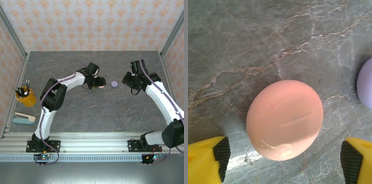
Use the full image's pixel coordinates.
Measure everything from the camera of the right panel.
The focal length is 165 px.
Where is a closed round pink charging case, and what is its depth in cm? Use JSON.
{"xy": [284, 119], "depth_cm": 9.1}
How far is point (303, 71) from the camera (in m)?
0.115
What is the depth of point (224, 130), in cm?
9.4
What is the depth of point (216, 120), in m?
0.091
